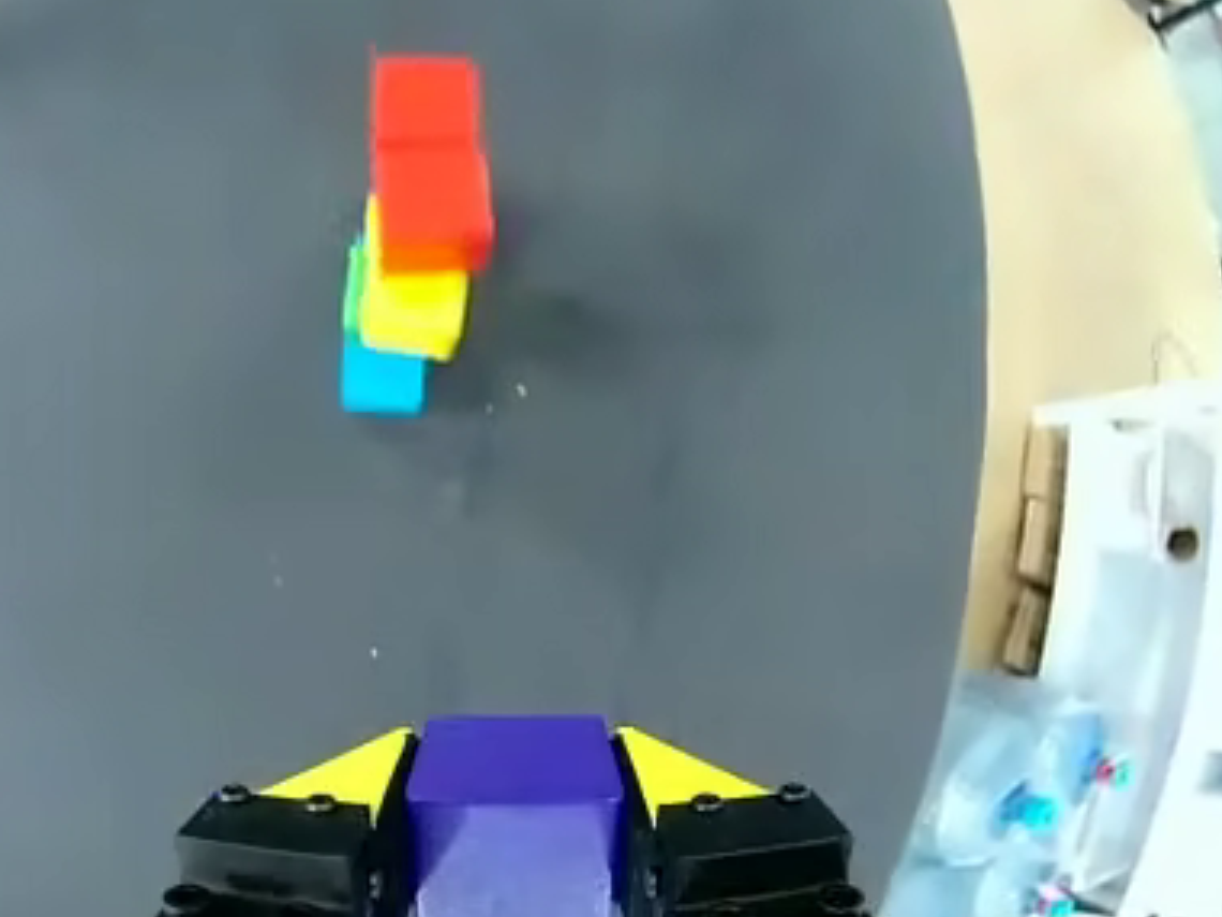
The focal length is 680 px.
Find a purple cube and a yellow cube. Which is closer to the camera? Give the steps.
Purple cube: pixel (535, 828), depth ≈ 7.5 cm
Yellow cube: pixel (413, 313), depth ≈ 19.7 cm
Compare the depths: 7.5 < 19.7
Closer to the camera: purple cube
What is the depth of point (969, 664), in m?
1.220
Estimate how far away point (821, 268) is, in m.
0.328
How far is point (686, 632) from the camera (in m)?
0.307
